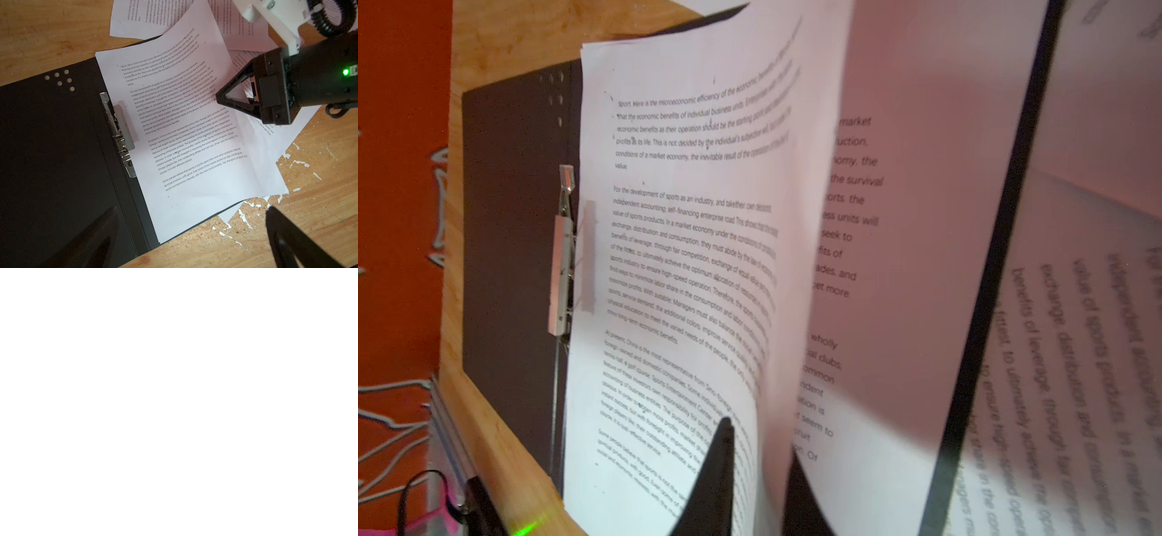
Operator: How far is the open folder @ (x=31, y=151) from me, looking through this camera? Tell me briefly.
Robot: Depth: 0.249 m.
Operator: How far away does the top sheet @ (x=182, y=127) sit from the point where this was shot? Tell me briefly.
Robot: Roughly 0.257 m.
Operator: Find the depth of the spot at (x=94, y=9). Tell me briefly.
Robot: Roughly 0.279 m from the viewpoint.
